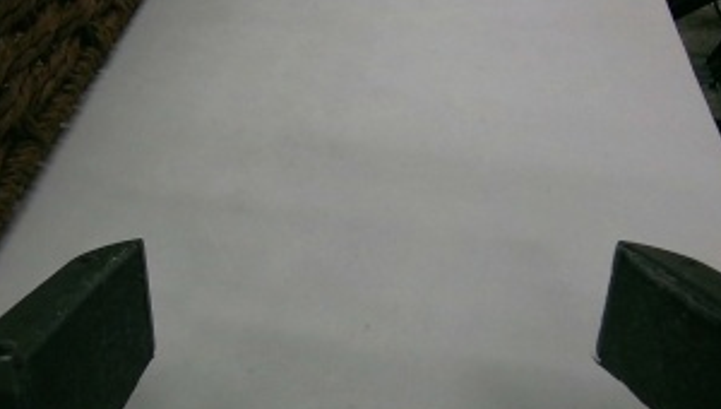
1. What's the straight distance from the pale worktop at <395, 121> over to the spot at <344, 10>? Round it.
around 0.06 meters
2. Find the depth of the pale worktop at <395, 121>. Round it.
around 0.16 meters
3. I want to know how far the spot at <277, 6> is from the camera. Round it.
around 0.19 meters
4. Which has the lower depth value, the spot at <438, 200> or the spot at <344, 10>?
the spot at <438, 200>
